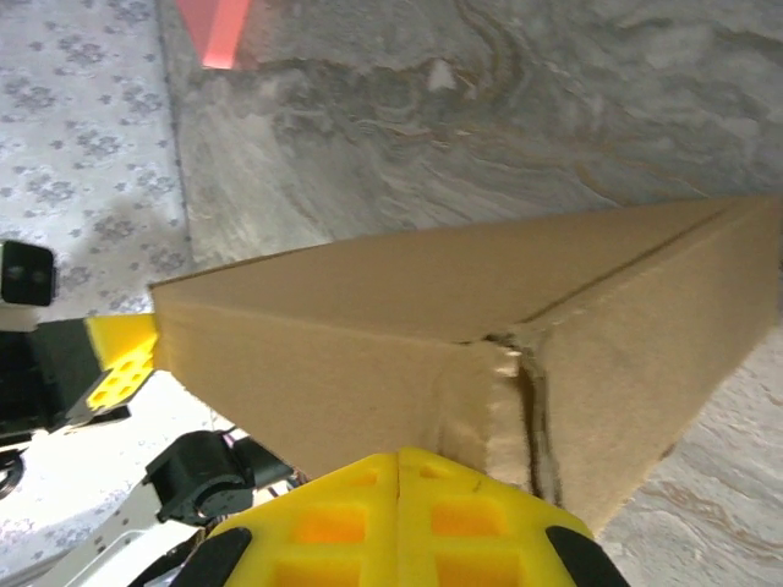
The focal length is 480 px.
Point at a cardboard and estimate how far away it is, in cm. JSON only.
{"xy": [545, 351], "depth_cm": 8.8}
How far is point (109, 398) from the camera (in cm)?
30.1
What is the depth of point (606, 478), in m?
0.11
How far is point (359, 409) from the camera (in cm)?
11.8
